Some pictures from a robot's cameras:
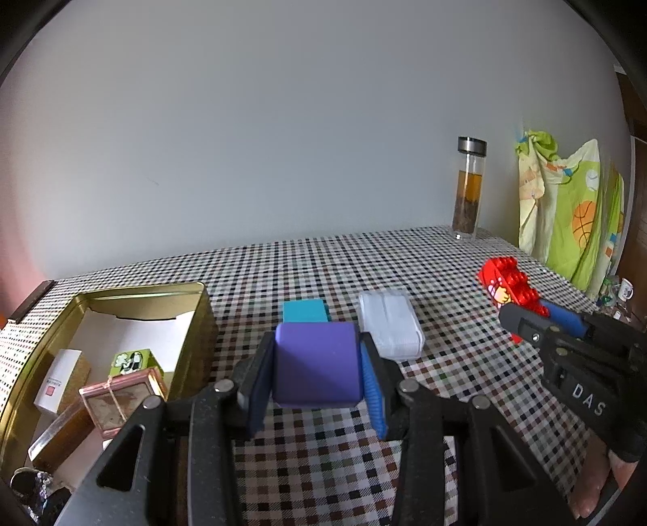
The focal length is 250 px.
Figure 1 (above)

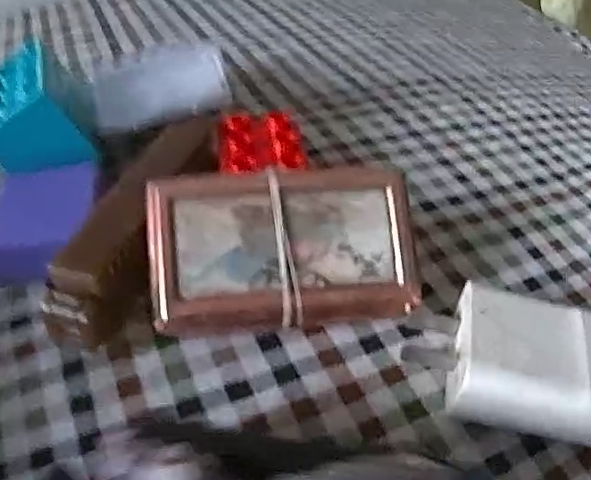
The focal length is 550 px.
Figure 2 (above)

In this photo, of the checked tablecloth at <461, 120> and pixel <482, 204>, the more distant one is the checked tablecloth at <461, 120>.
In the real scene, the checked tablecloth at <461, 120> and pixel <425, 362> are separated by 15.7 centimetres, point to point.
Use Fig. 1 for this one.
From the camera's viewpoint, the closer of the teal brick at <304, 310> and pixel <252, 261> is the teal brick at <304, 310>.
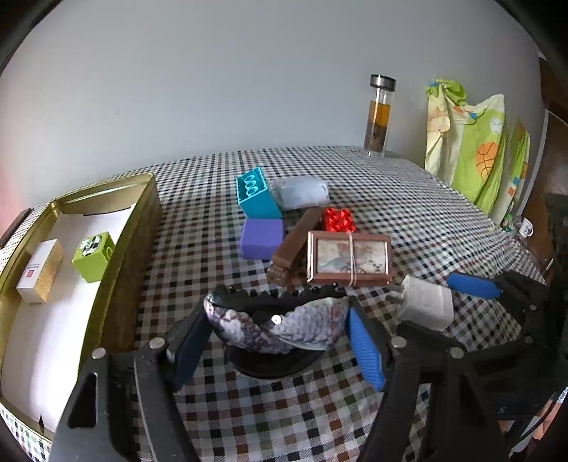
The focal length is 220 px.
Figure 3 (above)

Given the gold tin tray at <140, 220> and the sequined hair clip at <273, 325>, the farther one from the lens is the gold tin tray.
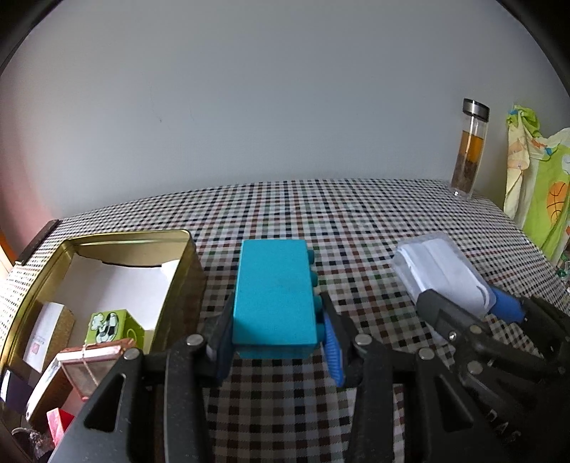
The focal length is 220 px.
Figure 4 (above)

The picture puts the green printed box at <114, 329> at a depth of 10.9 centimetres.
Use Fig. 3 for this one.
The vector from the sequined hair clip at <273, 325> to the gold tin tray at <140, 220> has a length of 16.0 centimetres.
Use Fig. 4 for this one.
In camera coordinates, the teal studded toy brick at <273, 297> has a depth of 10.0 centimetres.
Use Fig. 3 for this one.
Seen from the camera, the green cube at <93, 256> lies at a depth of 13.6 centimetres.
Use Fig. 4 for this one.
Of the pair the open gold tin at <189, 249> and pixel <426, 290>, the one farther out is the open gold tin at <189, 249>.
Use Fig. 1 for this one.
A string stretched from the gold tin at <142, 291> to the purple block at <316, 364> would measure 22.1 centimetres.
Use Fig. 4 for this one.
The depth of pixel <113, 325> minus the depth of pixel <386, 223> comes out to -15.0 centimetres.
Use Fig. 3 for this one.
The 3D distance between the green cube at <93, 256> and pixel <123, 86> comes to 38.8 centimetres.
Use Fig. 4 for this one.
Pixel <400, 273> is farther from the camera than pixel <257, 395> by 2.2 centimetres.
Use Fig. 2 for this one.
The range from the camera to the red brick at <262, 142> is 19.1 centimetres.
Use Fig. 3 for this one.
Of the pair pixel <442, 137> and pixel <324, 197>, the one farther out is pixel <442, 137>.
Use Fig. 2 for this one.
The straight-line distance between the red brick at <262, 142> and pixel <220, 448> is 12.1 centimetres.
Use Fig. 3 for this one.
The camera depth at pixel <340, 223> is 20.8 centimetres.
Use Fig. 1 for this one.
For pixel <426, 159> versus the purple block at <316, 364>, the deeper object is pixel <426, 159>.
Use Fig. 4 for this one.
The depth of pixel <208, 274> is 20.2 centimetres.
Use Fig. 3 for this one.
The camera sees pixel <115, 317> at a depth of 10.4 centimetres.
